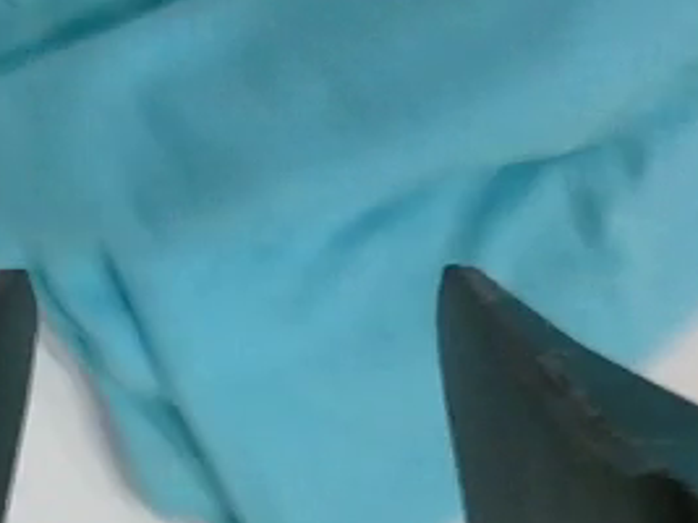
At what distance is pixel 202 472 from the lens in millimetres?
256

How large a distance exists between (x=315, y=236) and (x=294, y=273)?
0.033ft

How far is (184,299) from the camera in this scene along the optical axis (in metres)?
0.226

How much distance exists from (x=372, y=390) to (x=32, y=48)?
12.4 cm

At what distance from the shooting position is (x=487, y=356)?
13.2cm

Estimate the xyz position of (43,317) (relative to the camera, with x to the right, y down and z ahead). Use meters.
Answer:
(-0.073, 0.013, 0.237)

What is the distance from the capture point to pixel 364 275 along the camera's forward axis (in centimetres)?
26.1

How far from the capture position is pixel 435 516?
29.1 cm

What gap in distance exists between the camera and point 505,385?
0.406 feet

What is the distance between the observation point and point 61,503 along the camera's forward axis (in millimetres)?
247

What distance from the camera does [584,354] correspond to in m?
0.113

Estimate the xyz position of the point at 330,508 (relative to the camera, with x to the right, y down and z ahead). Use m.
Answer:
(-0.006, 0.062, 0.268)

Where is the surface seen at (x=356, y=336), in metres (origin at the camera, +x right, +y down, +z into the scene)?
(0.001, 0.018, 0.264)

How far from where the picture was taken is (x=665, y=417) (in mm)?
96
